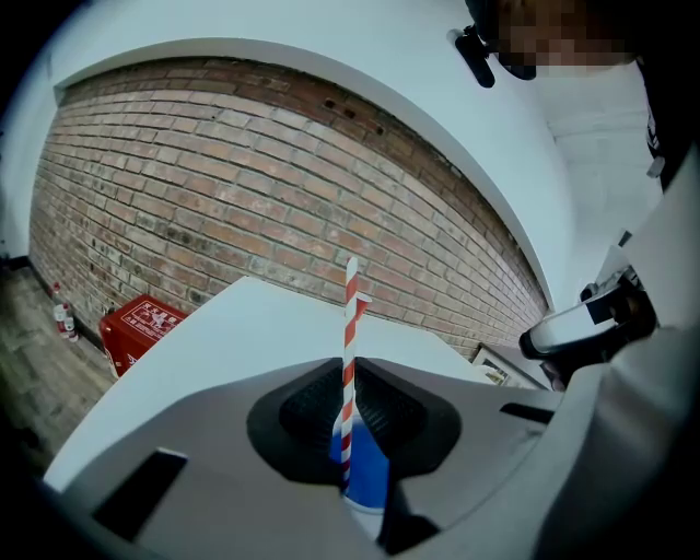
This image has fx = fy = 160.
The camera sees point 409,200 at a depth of 0.579 m.
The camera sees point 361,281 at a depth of 0.604 m.
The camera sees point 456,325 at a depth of 0.838 m.
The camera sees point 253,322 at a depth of 0.292 m.
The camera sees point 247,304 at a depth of 0.339 m.
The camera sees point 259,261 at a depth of 0.489 m.
